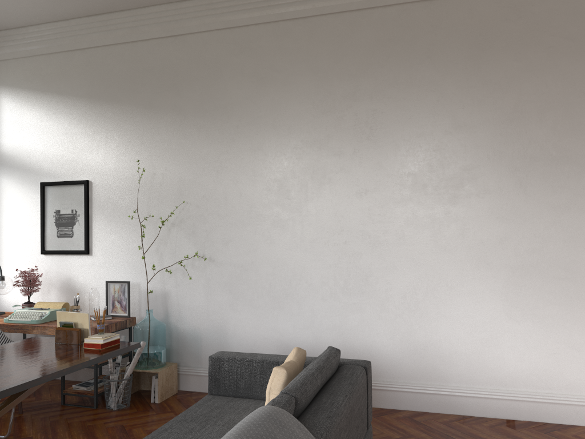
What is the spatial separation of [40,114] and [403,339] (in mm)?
4655

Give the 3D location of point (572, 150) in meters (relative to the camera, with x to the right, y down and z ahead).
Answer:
(2.31, -0.66, 4.17)

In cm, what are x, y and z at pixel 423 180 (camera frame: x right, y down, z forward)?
(117, -45, 452)

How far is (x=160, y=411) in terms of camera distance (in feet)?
14.9

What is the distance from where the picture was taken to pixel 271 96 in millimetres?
4948

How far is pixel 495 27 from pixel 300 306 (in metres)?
3.01

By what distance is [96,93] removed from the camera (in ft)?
18.2

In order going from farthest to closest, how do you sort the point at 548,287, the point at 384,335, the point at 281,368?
the point at 384,335 > the point at 548,287 > the point at 281,368

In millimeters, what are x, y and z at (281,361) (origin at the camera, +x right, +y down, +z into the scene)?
(-82, 967, 3743)

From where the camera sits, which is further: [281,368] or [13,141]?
[13,141]

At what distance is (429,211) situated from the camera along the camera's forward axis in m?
4.50

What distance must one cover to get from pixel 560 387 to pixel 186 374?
136 inches

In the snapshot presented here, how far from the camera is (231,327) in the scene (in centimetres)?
505

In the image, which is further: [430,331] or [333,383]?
[430,331]

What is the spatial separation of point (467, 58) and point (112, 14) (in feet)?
12.2

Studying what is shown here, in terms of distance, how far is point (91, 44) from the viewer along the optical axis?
18.2 feet

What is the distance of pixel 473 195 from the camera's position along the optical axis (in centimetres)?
439

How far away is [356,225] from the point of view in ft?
15.4

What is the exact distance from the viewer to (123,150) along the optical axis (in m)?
5.43

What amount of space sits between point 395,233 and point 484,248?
0.76m

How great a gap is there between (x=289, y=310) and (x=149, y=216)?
5.92 ft

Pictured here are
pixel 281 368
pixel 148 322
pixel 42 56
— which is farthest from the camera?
pixel 42 56

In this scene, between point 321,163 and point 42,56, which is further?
point 42,56
